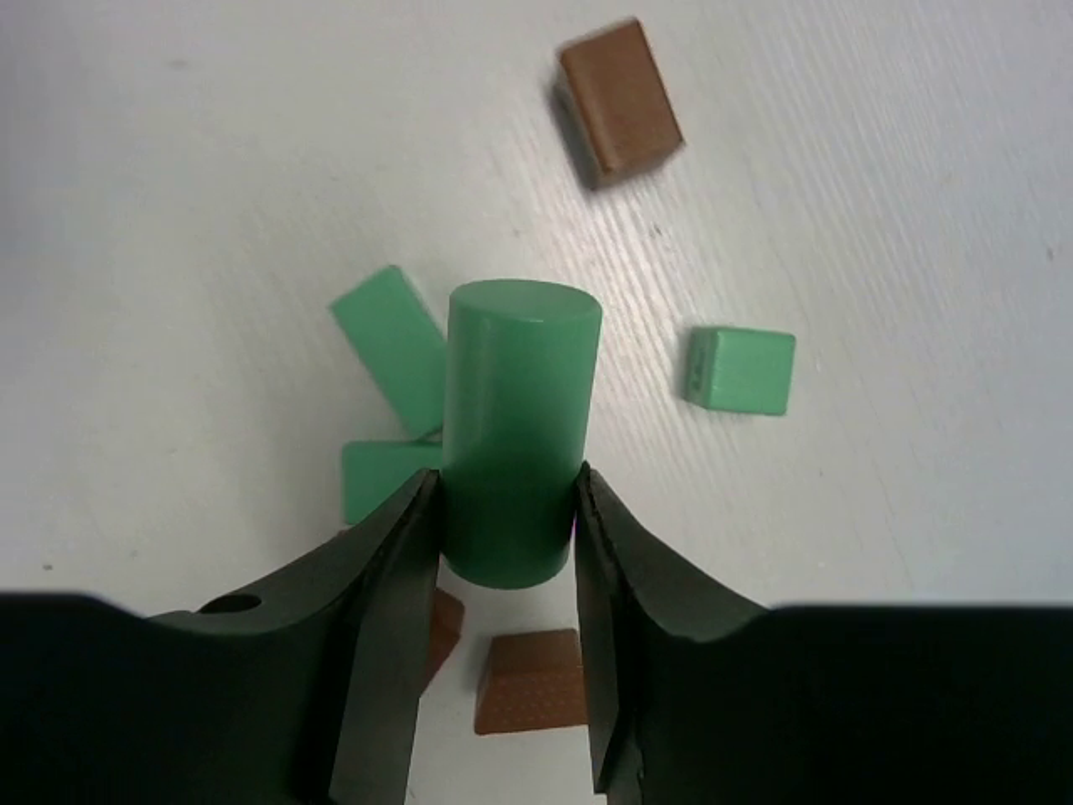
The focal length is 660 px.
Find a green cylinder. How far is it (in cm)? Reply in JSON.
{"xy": [523, 336], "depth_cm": 11.5}
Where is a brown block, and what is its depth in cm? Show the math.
Pixel: (533, 678)
Edges: (522, 635), (531, 729)
Span in pixels = sqrt((531 - 522)**2 + (729 - 635)**2) = 94 px
Physical span ~ 3.5 cm
Depth = focal length * physical span / span in pixels = 660 * 3.5 / 94 = 24.6 cm
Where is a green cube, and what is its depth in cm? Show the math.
Pixel: (740, 368)
Edges: (688, 365), (789, 375)
Span in pixels = sqrt((789 - 688)**2 + (375 - 365)**2) = 101 px
Physical span ~ 3.7 cm
Depth = focal length * physical span / span in pixels = 660 * 3.7 / 101 = 24.2 cm
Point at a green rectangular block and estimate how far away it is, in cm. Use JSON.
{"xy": [381, 317], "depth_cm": 23.8}
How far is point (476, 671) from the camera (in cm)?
27.1
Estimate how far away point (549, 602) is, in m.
0.268
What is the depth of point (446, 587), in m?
0.266
